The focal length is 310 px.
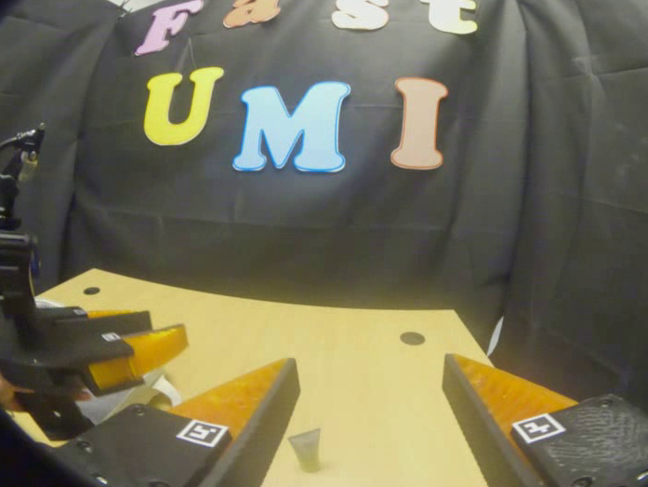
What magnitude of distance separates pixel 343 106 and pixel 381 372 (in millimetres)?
735

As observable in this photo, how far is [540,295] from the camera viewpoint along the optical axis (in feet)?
2.25

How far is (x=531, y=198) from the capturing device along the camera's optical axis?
2.355 feet

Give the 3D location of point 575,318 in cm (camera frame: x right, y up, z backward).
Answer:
(63.2, -22.1, -56.2)

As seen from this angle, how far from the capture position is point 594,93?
0.46m

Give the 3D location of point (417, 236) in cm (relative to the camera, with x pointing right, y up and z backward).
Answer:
(25.7, 2.2, -81.3)

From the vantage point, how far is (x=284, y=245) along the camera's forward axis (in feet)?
2.79

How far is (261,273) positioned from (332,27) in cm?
86.5

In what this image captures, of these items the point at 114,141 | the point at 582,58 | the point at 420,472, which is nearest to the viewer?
the point at 420,472

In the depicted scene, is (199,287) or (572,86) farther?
(199,287)

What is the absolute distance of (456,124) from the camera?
0.74 metres

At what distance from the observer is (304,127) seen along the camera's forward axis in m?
0.78

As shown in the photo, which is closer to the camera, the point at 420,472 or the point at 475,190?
the point at 420,472

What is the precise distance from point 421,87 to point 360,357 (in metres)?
0.79

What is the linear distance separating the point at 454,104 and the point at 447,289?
60.9 centimetres

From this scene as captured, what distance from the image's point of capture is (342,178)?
2.621 ft

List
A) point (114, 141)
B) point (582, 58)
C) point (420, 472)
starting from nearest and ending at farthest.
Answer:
1. point (420, 472)
2. point (582, 58)
3. point (114, 141)

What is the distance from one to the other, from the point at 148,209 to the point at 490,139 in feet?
3.45

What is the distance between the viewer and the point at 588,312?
0.53 meters

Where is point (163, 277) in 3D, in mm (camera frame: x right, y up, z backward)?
(-528, -119, -896)

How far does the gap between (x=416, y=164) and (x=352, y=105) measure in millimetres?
254

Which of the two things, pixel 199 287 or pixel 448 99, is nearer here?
pixel 448 99

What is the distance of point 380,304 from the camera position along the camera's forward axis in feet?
2.83
